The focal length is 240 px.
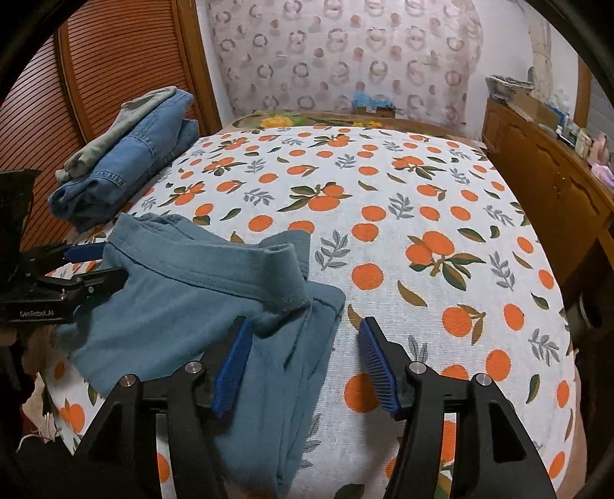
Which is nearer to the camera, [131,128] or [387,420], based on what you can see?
[387,420]

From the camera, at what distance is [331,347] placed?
0.422 ft

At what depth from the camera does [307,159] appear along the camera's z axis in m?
0.269

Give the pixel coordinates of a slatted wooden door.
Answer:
[115,76]

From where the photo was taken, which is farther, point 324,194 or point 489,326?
point 324,194

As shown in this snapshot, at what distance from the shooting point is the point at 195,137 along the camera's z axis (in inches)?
15.31

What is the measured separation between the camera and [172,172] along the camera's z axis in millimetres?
317

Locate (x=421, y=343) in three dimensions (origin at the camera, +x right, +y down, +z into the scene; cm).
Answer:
(6.7, 4.5, 12.4)

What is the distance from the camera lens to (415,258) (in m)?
0.162

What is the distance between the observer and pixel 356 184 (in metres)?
0.225

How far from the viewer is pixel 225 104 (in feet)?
6.098

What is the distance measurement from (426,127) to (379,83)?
2.339 feet

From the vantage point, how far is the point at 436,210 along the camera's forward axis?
19.4 centimetres

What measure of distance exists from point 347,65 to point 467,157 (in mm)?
1783

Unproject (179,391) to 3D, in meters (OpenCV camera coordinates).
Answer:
(-0.041, 0.041, 0.063)

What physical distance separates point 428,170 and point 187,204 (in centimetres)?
27.5

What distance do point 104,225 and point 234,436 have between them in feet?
1.122

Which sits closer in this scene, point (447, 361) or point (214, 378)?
point (214, 378)
